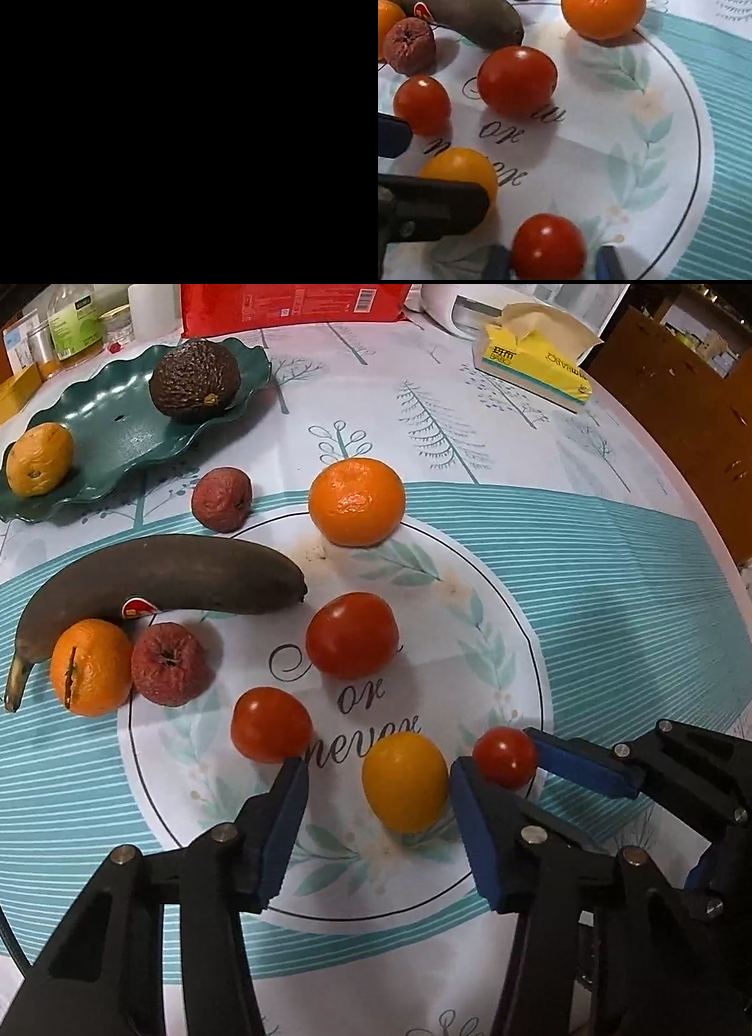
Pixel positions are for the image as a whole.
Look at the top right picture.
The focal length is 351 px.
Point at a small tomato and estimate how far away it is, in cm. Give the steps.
Location: (549, 251)
Endpoints: (511, 243), (586, 262)
Size in pixels = sqrt((586 - 511)**2 + (262 - 243)**2) = 77 px
Actual size ~ 2.5 cm
Depth = focal length * actual size / size in pixels = 351 * 2.5 / 77 = 11.4 cm
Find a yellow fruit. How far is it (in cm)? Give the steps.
Location: (459, 170)
Endpoints: (435, 155), (497, 192)
Size in pixels = sqrt((497 - 435)**2 + (192 - 155)**2) = 72 px
Actual size ~ 2.8 cm
Depth = focal length * actual size / size in pixels = 351 * 2.8 / 72 = 13.6 cm
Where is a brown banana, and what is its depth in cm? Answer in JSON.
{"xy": [447, 2], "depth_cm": 17.7}
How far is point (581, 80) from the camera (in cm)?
17.2
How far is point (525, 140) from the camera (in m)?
0.158
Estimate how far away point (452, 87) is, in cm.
17.9
